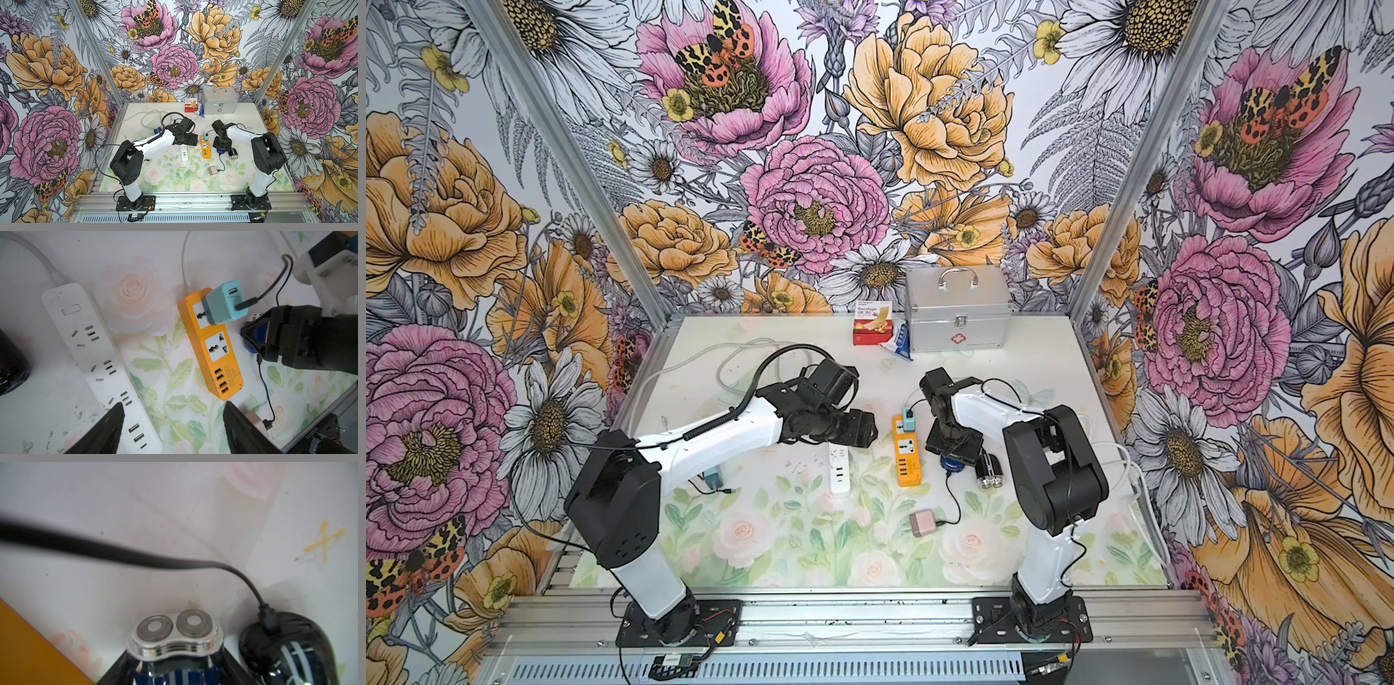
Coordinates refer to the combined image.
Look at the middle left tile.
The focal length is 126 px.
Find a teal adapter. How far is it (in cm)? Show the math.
Pixel: (222, 306)
Endpoints: (204, 309), (243, 296)
Apparent size = sqrt((243 - 204)^2 + (309 - 296)^2) = 41 px
Real size: about 5.1 cm
Distance = focal length * real size / apparent size = 126 * 5.1 / 41 = 15.7 cm
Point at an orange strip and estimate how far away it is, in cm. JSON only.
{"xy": [213, 366], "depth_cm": 18.6}
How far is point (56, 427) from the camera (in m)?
0.15
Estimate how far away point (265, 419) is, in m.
0.26
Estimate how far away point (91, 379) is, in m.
0.14
